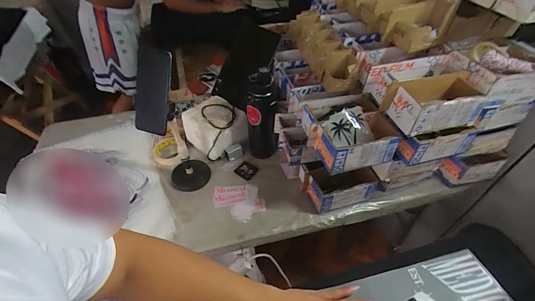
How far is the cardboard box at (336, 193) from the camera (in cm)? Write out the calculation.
Edge pixels: (307, 194), (376, 175)
Physical span ≈ 18.3 cm
Span in pixels = √((376 − 307)² + (194 − 175)²) = 72 px
Focal length ≈ 290 px
Distance from the camera = focal length × physical span ÷ span in pixels = 290 × 18.3 ÷ 72 = 73.7 cm
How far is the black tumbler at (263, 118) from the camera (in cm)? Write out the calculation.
Edge pixels: (262, 66), (262, 159)
Physical span ≈ 25.5 cm
Span in pixels = 159 − 66 = 93 px
Distance from the camera = focal length × physical span ÷ span in pixels = 290 × 25.5 ÷ 93 = 79.5 cm
